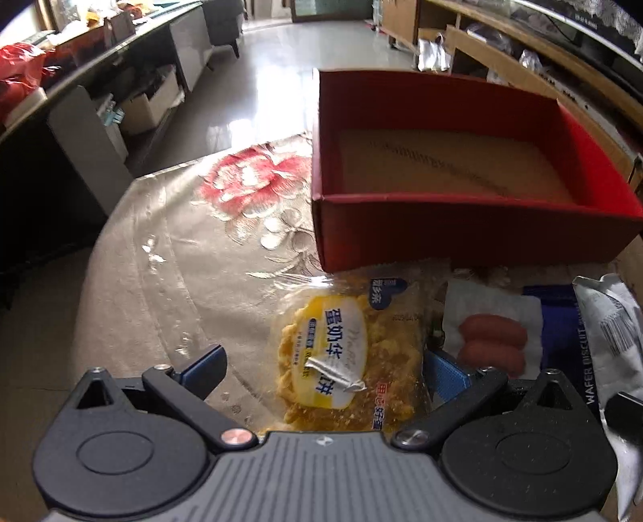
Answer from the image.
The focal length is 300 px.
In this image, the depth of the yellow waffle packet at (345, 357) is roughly 13.1 cm.
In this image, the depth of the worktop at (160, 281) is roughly 19.7 cm.
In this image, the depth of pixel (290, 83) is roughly 95.3 cm.
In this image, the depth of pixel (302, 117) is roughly 79.6 cm.
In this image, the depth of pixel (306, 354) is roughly 13.2 cm.
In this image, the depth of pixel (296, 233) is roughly 21.1 cm.
